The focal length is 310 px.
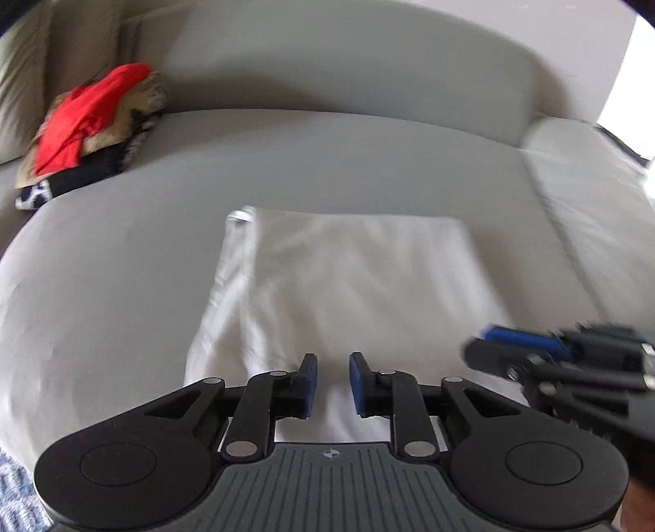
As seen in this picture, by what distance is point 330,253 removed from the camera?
240 millimetres

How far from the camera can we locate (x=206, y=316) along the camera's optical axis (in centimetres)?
19.3

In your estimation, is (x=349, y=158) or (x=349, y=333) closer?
(x=349, y=333)

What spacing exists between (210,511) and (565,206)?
1.744 feet

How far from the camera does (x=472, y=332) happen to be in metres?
0.210

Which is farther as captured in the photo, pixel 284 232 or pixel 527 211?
pixel 527 211

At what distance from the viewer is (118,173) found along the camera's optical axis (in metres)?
0.309

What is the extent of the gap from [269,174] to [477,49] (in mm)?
471

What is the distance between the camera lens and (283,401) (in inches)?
3.57

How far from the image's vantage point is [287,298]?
0.207 metres

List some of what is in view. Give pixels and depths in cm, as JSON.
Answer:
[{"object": "white cloth", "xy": [352, 278], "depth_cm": 22.8}]

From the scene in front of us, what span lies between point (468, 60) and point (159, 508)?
64.8 centimetres

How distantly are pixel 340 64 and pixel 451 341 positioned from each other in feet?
1.588

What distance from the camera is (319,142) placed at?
1.204 feet

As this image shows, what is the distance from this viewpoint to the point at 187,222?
25.7 centimetres

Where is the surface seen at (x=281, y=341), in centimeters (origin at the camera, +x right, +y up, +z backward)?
(-3.2, -3.4, -18.2)

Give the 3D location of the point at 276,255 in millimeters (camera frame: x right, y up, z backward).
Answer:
(-44, 23, -230)

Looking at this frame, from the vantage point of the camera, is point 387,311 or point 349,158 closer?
point 387,311
